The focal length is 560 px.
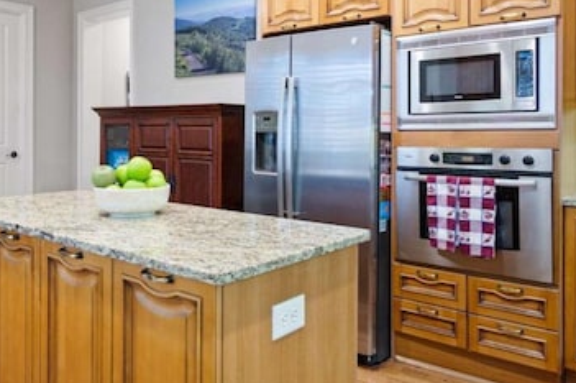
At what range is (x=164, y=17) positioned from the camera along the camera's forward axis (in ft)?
16.6

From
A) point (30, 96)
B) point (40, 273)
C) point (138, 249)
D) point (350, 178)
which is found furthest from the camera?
point (30, 96)

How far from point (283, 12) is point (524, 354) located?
2242 mm

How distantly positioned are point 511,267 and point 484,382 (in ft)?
1.96

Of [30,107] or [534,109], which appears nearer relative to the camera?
[534,109]

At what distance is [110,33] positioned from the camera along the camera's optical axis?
20.6ft

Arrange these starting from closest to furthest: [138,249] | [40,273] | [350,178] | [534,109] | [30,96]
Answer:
[138,249] < [40,273] < [534,109] < [350,178] < [30,96]

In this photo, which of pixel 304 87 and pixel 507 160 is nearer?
pixel 507 160

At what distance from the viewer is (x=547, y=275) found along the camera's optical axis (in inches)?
99.7

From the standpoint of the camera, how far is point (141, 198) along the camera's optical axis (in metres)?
1.86

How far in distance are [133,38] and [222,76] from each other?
1.35m

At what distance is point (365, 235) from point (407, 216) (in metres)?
1.28

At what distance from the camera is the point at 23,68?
225 inches

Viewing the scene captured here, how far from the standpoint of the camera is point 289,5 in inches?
130

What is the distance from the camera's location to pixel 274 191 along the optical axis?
3.23 meters

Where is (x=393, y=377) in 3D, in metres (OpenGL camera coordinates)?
(0.52, -0.91, -2.88)

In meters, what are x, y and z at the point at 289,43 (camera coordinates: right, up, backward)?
(0.01, 0.84, -3.11)

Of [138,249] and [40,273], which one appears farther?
[40,273]

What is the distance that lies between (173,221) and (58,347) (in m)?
0.50

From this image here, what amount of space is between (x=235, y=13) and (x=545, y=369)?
10.8 feet

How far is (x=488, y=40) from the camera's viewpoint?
101 inches

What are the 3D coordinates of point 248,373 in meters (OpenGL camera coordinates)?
(-0.09, -0.42, -1.36)

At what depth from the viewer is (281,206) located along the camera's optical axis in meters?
3.17
